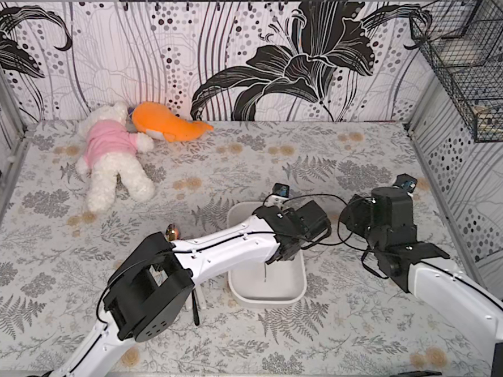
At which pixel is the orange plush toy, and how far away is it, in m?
(153, 118), 1.169 m
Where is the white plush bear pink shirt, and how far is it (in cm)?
(110, 151), 104.7 cm
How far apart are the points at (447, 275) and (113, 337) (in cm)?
46.6
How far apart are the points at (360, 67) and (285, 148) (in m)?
0.298
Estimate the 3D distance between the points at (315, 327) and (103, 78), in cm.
82.2
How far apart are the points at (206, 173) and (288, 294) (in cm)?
38.5
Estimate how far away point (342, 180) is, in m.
1.114
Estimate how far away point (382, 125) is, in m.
1.244
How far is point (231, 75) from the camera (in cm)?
114.7
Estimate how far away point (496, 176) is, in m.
0.941
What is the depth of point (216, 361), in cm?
82.1
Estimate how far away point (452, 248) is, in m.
0.978
